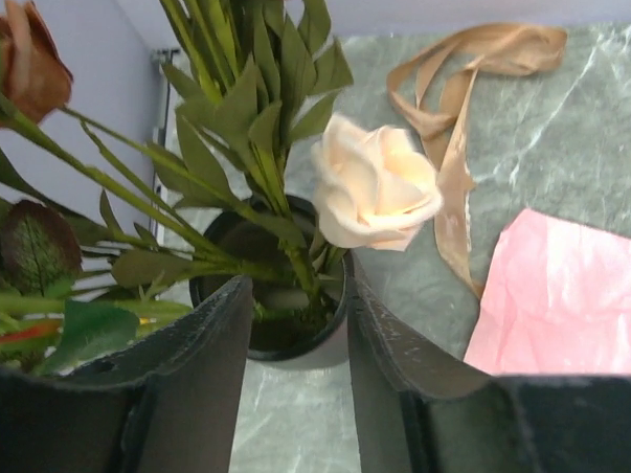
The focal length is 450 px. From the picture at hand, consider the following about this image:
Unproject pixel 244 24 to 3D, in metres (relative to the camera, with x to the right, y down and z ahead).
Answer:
(-0.021, -0.062, 0.131)

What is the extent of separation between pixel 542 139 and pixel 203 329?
402 millimetres

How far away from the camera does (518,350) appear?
1.188ft

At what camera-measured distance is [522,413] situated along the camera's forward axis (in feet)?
0.11

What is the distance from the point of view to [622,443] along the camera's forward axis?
31 millimetres

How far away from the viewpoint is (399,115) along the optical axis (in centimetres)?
42.7

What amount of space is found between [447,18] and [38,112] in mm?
400

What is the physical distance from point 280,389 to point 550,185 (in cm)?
29.5

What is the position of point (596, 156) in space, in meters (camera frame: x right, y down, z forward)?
(0.252, -0.071, 0.399)

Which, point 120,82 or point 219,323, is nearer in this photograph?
point 219,323

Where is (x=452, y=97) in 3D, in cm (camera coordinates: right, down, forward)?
(12.7, -12.8, 41.6)

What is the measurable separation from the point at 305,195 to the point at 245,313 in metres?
0.29

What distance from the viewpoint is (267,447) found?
37.2cm

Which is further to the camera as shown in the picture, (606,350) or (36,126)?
(606,350)

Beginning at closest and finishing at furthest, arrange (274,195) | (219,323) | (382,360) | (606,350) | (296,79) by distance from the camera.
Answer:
(382,360) < (219,323) < (296,79) < (274,195) < (606,350)

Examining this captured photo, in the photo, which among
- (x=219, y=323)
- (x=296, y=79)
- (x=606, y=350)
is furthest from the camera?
(x=606, y=350)

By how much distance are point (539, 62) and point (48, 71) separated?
0.40 meters

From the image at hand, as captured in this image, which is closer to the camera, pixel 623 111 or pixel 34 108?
pixel 34 108

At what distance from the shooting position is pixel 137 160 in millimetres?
449

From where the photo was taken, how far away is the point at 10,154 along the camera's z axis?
0.30 m

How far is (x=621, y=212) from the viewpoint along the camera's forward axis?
38.6cm

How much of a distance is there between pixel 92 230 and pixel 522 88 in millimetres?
410

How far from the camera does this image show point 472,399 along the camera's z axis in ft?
0.13
